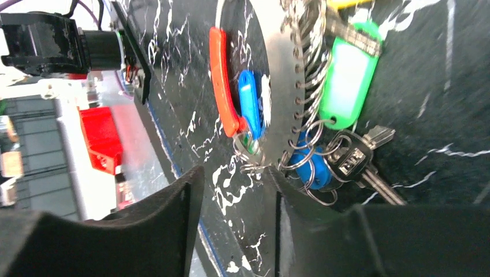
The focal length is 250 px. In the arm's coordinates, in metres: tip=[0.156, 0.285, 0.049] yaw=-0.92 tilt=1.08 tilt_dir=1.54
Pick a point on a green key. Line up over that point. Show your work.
Green key: pixel (352, 66)
Going straight down, the gripper lands at: (265, 161)
Error right in the picture: about 0.050 m
Error up in the picture: about 0.059 m
Picture right, in the arm's axes = (cos(yaw), sin(yaw)) = (cos(-0.92), sin(-0.92)) = (0.606, -0.796)
Picture up, in the arm's axes = (-sin(yaw), cos(yaw)) = (0.796, 0.606)
Move = error right * picture right + error up * picture up = 0.050 * (0.606, -0.796) + 0.059 * (0.796, 0.606) = (0.077, -0.004) m
Goal = tip + move = (0.156, 0.285) + (0.077, -0.004) = (0.233, 0.281) m
Distance to move = sqrt(0.077^2 + (-0.004)^2) = 0.077 m
Already lined up (within 0.02 m)? 0.077 >= 0.02, so no
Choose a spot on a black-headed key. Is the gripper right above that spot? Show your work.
Black-headed key: pixel (349, 161)
Going straight down, the gripper lands at: (265, 161)
Error right in the picture: about 0.054 m
Error up in the picture: about 0.014 m
Picture right, in the arm's axes = (cos(yaw), sin(yaw)) = (cos(-0.92), sin(-0.92)) = (0.606, -0.796)
Picture up, in the arm's axes = (-sin(yaw), cos(yaw)) = (0.796, 0.606)
Move = error right * picture right + error up * picture up = 0.054 * (0.606, -0.796) + 0.014 * (0.796, 0.606) = (0.044, -0.035) m
Goal = tip + move = (0.156, 0.285) + (0.044, -0.035) = (0.200, 0.250) m
Distance to move = sqrt(0.044^2 + (-0.035)^2) = 0.056 m
Lined up (within 0.02 m)? 0.056 >= 0.02, so no
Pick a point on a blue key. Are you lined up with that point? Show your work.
Blue key: pixel (247, 88)
Going straight down, the gripper lands at: (265, 161)
Error right in the picture: about -0.026 m
Error up in the picture: about 0.045 m
Picture right, in the arm's axes = (cos(yaw), sin(yaw)) = (cos(-0.92), sin(-0.92)) = (0.606, -0.796)
Picture up, in the arm's axes = (-sin(yaw), cos(yaw)) = (0.796, 0.606)
Move = error right * picture right + error up * picture up = -0.026 * (0.606, -0.796) + 0.045 * (0.796, 0.606) = (0.020, 0.048) m
Goal = tip + move = (0.156, 0.285) + (0.020, 0.048) = (0.176, 0.333) m
Distance to move = sqrt(0.020^2 + 0.048^2) = 0.052 m
Lined up (within 0.02 m)? 0.052 >= 0.02, so no
